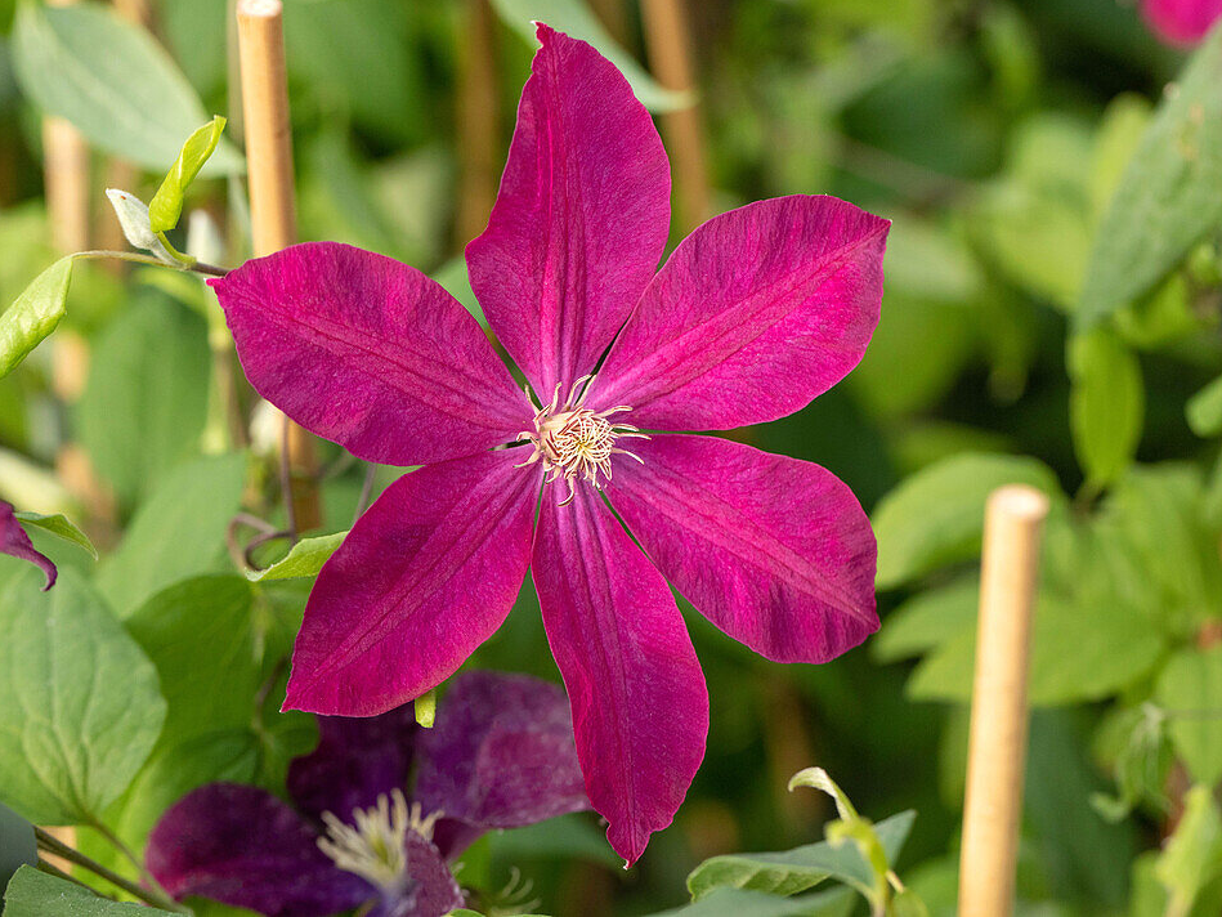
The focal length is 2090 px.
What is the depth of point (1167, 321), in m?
0.495
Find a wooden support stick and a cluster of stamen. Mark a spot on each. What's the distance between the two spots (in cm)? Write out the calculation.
Wooden support stick: at (273, 188), depth ~ 37.7 cm
Cluster of stamen: at (576, 439), depth ~ 35.7 cm
Difference in the image plane ~ 7.1 cm
Depth difference = 37.7 - 35.7 = 2.0 cm
Straight-line distance = sqrt(difference in the image plane**2 + depth difference**2) = sqrt(7.1**2 + 2.0**2) = 7.4 cm
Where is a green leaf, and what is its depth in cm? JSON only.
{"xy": [1176, 171], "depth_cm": 45.0}
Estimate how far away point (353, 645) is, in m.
0.329
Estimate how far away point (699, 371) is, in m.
0.351
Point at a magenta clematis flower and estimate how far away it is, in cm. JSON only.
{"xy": [580, 439], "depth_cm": 35.7}
